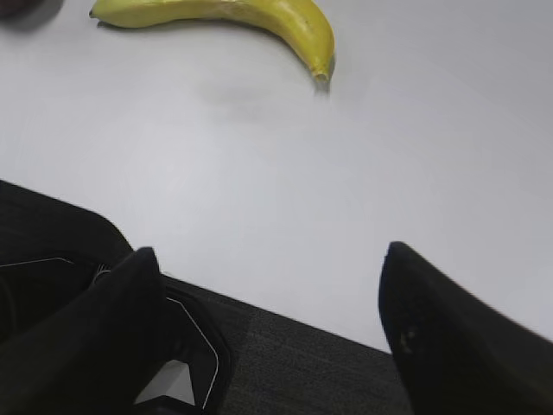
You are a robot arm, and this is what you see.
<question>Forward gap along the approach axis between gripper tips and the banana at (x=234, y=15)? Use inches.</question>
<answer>10.5</answer>
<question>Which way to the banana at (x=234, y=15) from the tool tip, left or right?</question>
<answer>left</answer>
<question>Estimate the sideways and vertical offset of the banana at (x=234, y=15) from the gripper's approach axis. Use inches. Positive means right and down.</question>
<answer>[-1.0, -2.4]</answer>
